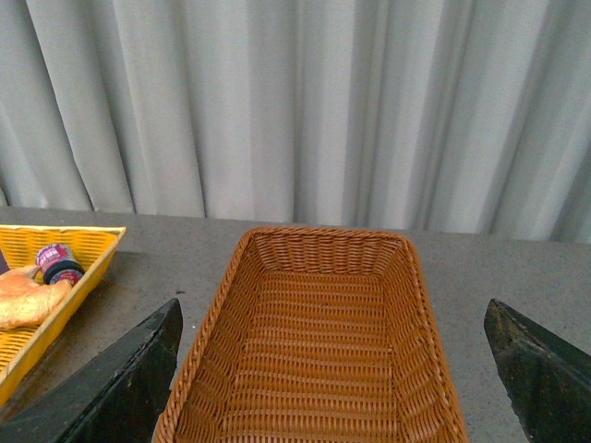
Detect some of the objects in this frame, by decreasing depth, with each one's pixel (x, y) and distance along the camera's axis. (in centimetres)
gray curtain: [448, 115]; 62.0 cm
brown wicker basket: [307, 334]; 43.9 cm
orange plush toy: [23, 302]; 43.5 cm
yellow basket: [30, 344]; 37.4 cm

